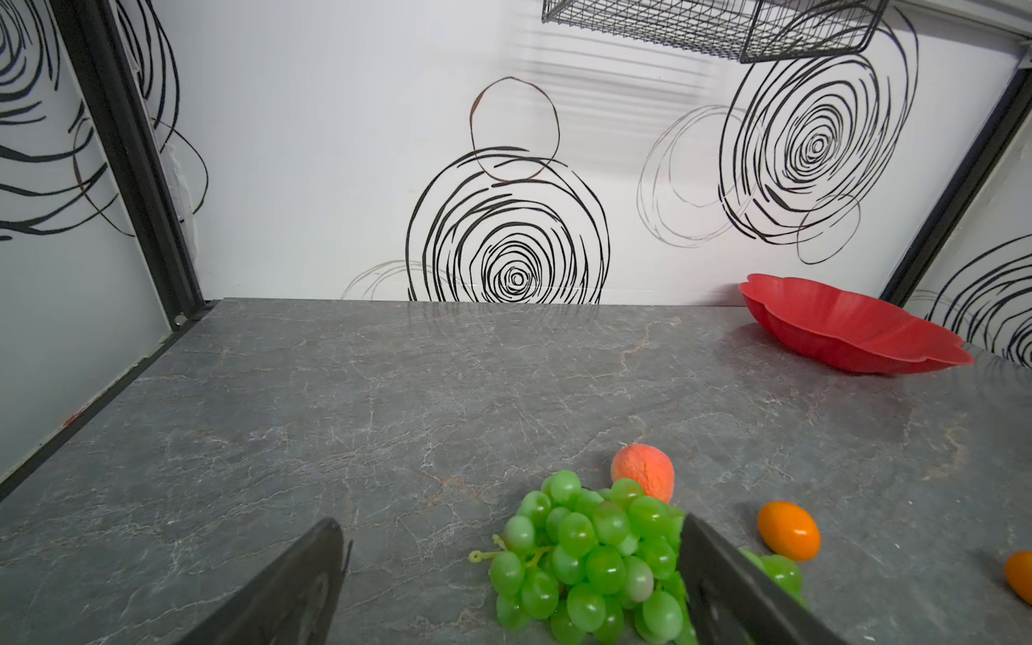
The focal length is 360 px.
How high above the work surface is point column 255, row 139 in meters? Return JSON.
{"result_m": 0.168}

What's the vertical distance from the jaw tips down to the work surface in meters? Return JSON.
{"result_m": 0.130}

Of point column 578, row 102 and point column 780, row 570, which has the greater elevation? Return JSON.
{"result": "point column 578, row 102"}

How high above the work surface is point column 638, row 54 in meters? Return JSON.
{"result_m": 0.304}

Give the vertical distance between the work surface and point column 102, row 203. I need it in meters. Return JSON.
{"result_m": 0.106}

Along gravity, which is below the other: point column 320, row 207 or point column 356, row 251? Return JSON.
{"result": "point column 356, row 251"}

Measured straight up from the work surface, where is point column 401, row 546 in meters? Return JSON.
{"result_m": 0.000}

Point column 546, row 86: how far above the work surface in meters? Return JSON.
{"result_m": 0.257}

